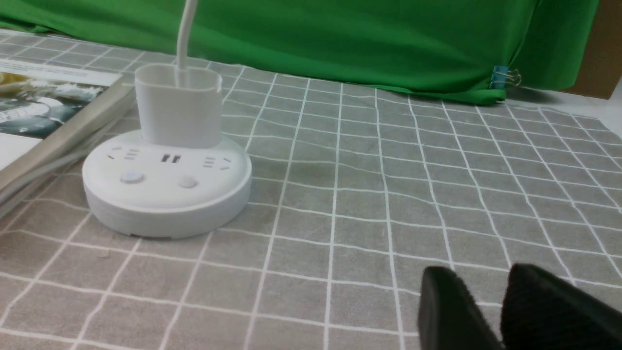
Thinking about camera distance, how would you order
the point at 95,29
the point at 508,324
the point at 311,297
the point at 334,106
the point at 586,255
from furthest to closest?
1. the point at 95,29
2. the point at 334,106
3. the point at 586,255
4. the point at 311,297
5. the point at 508,324

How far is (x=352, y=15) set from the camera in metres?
0.579

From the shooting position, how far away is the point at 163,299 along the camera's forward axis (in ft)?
0.944

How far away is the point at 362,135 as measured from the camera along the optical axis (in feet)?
1.678

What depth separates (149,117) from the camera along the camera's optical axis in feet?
1.228

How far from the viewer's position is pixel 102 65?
60.8cm

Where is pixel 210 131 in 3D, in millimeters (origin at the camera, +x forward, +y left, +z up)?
(388, 89, 43)

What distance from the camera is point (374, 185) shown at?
432 millimetres

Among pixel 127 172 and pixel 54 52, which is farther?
pixel 54 52

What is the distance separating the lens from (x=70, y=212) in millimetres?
341

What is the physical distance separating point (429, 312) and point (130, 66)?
24.20 inches

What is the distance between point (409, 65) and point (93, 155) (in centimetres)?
42.2

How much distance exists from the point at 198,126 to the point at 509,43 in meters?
0.428

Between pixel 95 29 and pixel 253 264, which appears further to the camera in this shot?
pixel 95 29

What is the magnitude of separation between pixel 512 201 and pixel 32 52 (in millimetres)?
639

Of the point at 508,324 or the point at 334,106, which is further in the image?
the point at 334,106

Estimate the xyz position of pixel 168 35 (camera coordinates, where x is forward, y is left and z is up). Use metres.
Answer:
(0.660, 0.212, 0.216)

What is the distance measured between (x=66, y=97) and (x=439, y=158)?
38.7cm

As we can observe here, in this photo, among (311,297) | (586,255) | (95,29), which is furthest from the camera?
(95,29)

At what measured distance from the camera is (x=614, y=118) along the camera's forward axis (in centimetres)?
66.8

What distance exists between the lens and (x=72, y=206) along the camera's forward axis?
13.69 inches

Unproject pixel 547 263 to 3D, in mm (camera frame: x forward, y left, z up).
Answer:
(372, -199, -70)

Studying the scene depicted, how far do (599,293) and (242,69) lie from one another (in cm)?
49.2
